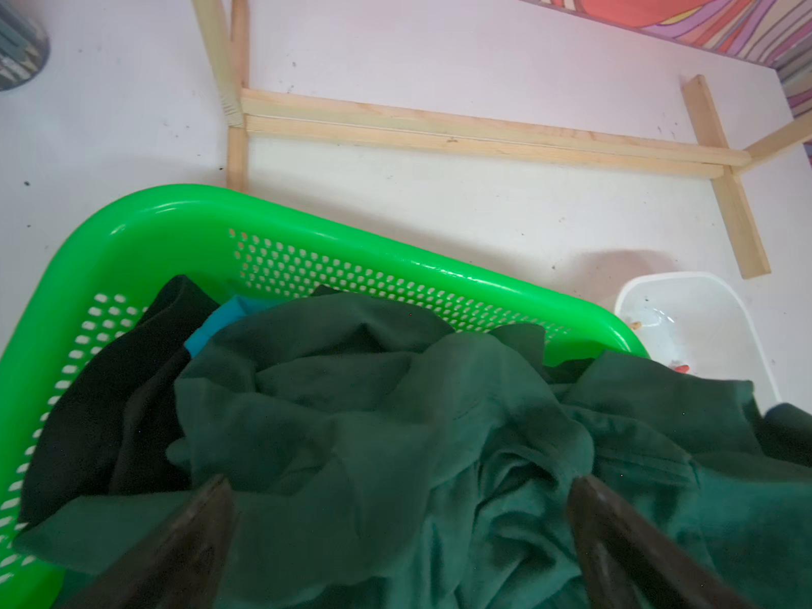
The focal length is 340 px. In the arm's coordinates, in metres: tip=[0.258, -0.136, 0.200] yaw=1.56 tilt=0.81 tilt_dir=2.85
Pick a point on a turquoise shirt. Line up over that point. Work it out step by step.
Turquoise shirt: at (213, 324)
Spot straight below the gripper: (331, 442)
Offset right in the image ≈ -0.081 m
Offset up in the image ≈ 0.068 m
Image right, in the arm's axes = (cos(yaw), sin(yaw)) = (cos(1.56), sin(1.56)) = (0.011, 1.000)
Image up, in the arm's axes = (-sin(yaw), cos(yaw)) = (-1.000, 0.011)
Move = offset right × image right + offset up × image up = -0.081 × (0.011, 1.000) + 0.068 × (-1.000, 0.011) = (-0.069, -0.080) m
Goal = tip + move = (0.258, -0.136) + (-0.069, -0.080) = (0.189, -0.216) m
Distance to move = √((-0.069)² + (-0.080)²) = 0.106 m
Lined up to begin with (within 0.02 m)? 0.106 ≥ 0.02, so no
